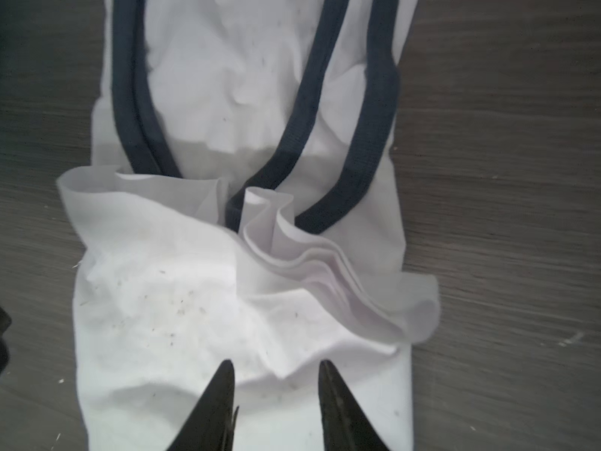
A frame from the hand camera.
Give the depth of point (212, 318) relative to the camera. A rough figure will do. Answer: approximately 15 cm
Say the depth of point (224, 99). A rough figure will do. Answer: approximately 17 cm
From the camera's point of view, which is nearer: point (137, 264) or point (133, 163)? Answer: point (137, 264)
